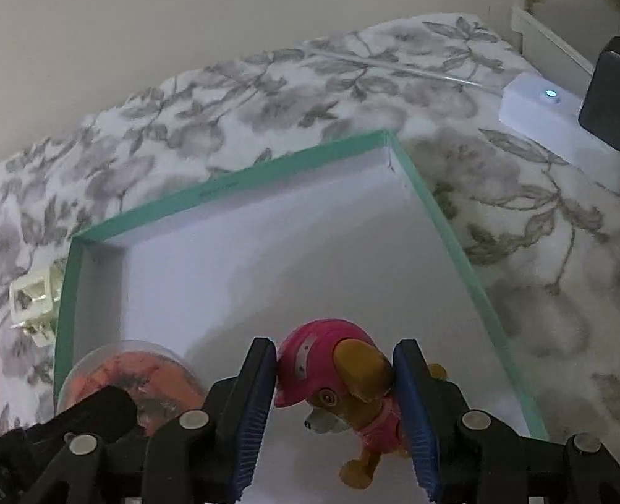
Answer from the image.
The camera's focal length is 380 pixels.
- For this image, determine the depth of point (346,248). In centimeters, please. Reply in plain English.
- The depth of point (346,248) is 22.0 centimeters.
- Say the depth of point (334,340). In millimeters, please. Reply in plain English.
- Seen from the camera, point (334,340) lies at a depth of 106 millimeters.
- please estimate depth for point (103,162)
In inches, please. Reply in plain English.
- The distance from the camera to point (103,162) is 13.0 inches.
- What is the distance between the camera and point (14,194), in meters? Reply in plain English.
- Relative to the camera, point (14,194) sits at a depth of 0.353 meters.
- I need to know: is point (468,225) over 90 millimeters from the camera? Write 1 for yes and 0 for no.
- 1
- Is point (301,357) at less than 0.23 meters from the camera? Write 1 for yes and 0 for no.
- 1
